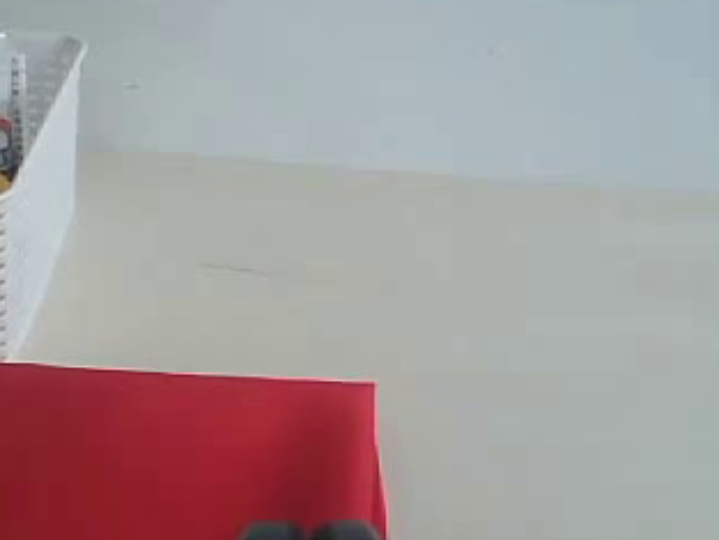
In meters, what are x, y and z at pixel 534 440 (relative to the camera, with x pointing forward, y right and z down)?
(0.471, 0.072, 0.070)

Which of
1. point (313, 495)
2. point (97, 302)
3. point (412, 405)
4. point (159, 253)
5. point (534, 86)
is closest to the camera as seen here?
point (313, 495)

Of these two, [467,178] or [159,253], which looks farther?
[467,178]

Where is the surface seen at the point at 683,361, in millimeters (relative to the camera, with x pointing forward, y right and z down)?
(533, 149, 43)

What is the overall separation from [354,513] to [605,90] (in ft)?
1.196

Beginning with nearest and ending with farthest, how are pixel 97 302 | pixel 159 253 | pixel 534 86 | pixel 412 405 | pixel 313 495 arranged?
1. pixel 313 495
2. pixel 412 405
3. pixel 97 302
4. pixel 159 253
5. pixel 534 86

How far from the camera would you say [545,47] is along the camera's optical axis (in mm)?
663

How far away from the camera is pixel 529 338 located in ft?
1.777

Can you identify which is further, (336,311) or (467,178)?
(467,178)

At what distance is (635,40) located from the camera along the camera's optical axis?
660 millimetres

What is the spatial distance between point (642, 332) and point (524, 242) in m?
0.100

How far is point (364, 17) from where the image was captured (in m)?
0.656

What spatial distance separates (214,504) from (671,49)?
16.02 inches

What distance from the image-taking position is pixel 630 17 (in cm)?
65.3

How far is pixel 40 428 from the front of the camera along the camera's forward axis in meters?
0.426

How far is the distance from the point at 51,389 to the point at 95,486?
60mm

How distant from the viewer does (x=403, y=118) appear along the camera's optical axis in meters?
0.688

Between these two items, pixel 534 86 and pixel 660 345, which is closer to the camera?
pixel 660 345

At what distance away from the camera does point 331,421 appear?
445 millimetres

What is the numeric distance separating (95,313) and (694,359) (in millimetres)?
281

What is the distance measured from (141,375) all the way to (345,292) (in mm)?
137

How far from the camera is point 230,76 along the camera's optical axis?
2.221 ft

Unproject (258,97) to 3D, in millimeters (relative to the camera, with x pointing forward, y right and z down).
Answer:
(683, -61, -104)
